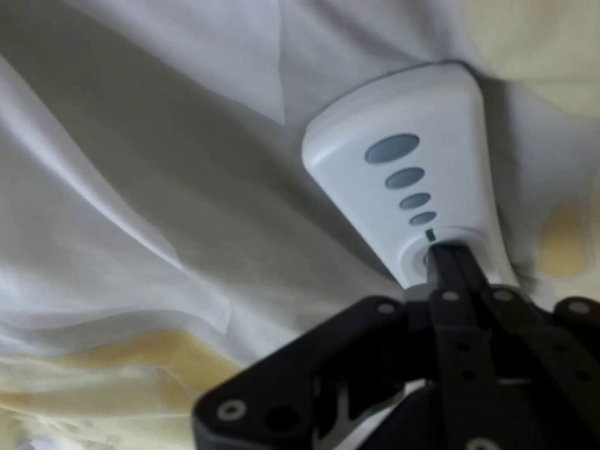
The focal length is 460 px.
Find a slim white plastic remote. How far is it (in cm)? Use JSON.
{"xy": [395, 149], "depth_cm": 13.3}
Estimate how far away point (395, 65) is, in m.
0.133
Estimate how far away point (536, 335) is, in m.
0.101
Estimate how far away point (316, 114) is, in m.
0.149
